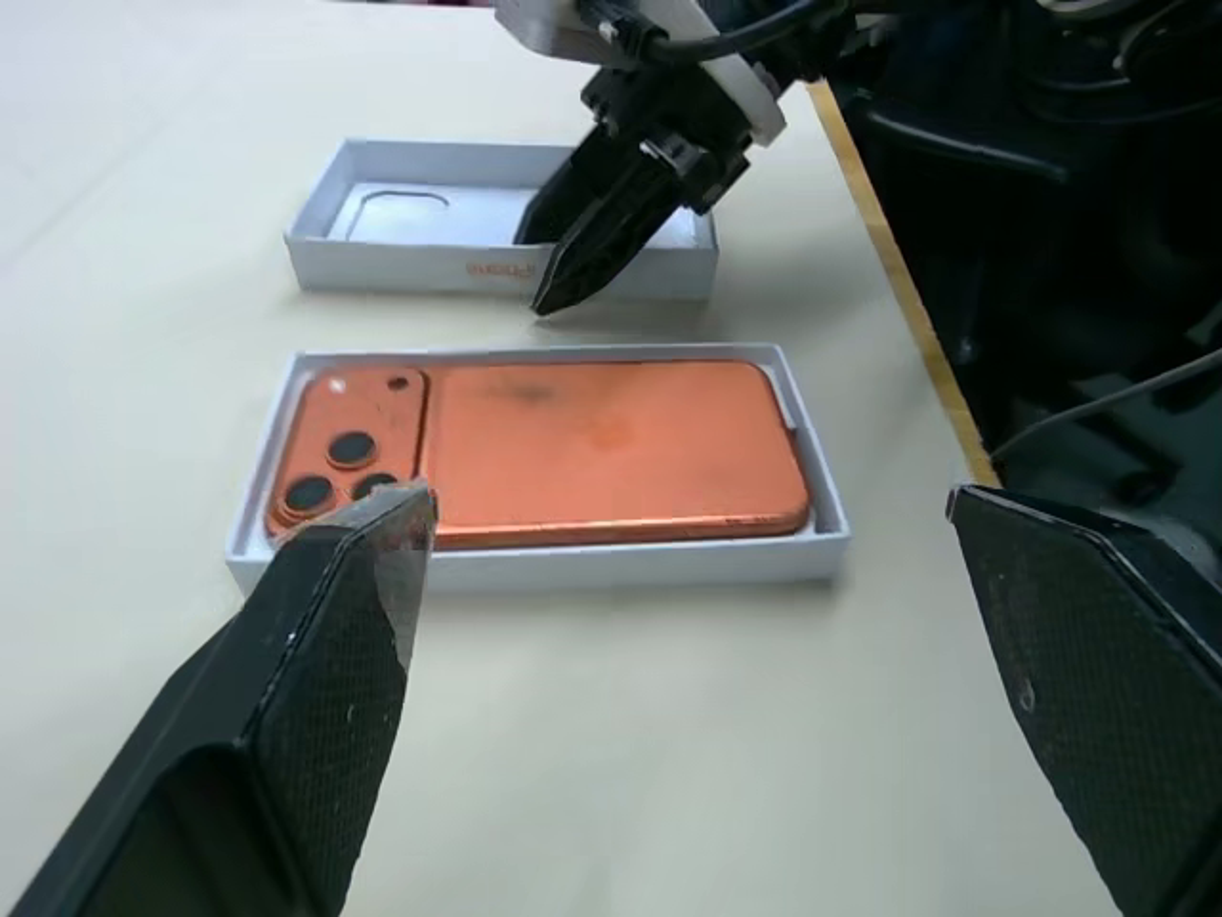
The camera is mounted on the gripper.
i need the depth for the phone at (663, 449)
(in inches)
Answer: 9.2 inches
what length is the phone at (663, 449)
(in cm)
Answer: 15.7 centimeters
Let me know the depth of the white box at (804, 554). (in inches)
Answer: 8.4 inches
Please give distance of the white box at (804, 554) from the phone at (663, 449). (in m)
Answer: 0.053 meters
